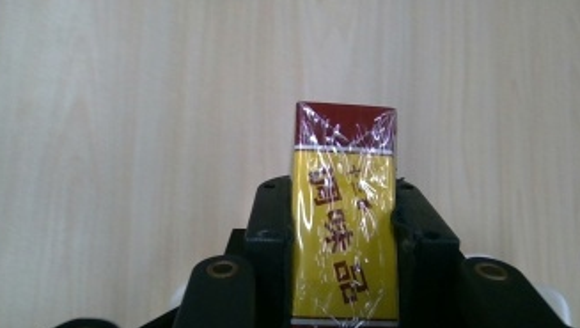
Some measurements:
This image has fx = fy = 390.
The surface at (151,302) and the yellow-and-maroon wrapped box at (344,233): distance? Don't guess: give 'N/A' if it isn't shown.
21.5cm
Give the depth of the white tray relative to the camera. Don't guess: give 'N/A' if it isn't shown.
N/A
Depth reading at the surface at (454,266)?
7.2cm
